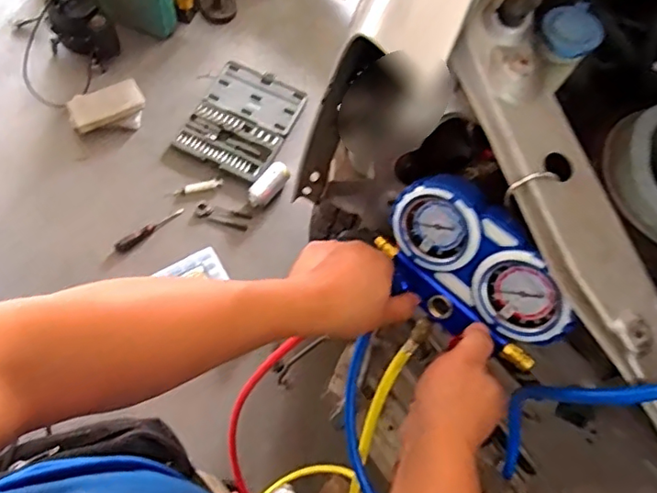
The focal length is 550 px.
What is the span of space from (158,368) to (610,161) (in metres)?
0.504

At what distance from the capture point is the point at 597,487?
692 millimetres

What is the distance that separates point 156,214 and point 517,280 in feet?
4.247

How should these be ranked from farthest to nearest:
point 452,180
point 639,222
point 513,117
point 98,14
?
point 98,14 > point 639,222 > point 452,180 > point 513,117

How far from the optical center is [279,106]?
1.751 meters

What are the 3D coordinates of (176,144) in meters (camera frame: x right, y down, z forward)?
(-0.475, -0.318, 1.659)

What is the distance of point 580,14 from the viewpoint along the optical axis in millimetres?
502

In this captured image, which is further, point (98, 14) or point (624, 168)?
point (98, 14)

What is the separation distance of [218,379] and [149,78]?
1.022 meters

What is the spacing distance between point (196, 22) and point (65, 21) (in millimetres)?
479

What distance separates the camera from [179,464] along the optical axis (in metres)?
0.516

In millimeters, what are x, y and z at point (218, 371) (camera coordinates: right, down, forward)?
(-278, 306, 1391)

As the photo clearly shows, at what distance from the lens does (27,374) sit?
0.988 ft

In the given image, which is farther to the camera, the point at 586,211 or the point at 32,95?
the point at 32,95

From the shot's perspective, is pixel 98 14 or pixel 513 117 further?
pixel 98 14

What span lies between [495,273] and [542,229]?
6.0 centimetres

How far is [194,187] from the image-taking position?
161.7 centimetres

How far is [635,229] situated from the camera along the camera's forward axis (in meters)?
0.589

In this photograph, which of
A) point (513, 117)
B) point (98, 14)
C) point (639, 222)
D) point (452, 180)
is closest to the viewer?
point (513, 117)

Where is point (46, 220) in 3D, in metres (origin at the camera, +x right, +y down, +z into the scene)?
(-0.839, -0.076, 1.563)

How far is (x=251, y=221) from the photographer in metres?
1.616

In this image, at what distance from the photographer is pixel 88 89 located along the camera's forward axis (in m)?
1.720

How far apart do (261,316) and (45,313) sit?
0.148 m
